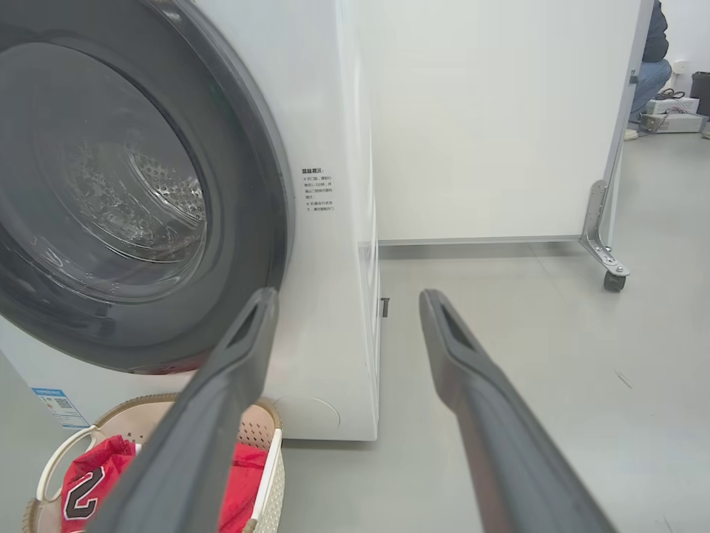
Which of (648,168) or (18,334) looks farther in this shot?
(648,168)

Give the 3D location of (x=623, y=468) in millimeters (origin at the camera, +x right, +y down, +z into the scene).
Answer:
(374, 282, 514)

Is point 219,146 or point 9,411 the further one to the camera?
point 9,411

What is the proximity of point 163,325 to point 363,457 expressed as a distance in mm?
357

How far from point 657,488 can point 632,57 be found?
0.807 metres

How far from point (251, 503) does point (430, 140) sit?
2.628ft

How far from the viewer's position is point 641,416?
0.583 meters

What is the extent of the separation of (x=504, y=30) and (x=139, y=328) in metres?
0.860

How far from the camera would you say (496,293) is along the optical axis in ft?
2.933

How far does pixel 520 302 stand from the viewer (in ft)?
2.815

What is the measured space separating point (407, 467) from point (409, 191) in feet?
2.120

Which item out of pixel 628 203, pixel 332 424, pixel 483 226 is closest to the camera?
pixel 332 424

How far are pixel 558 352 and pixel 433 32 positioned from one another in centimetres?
69.3

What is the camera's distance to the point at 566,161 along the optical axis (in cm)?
89.4

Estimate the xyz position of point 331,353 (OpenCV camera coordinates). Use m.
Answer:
(-0.030, 0.109, 0.452)

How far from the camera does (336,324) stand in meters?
0.428

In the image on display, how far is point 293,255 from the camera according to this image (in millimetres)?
382

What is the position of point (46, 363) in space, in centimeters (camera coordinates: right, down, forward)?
(-45.1, 14.3, 49.3)

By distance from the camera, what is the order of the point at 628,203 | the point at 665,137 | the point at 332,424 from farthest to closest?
the point at 665,137, the point at 628,203, the point at 332,424

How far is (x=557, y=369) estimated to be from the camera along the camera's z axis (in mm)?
681

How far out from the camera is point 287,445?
0.570 metres

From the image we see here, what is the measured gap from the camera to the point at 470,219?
98.7cm

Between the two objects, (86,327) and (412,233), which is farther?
(412,233)
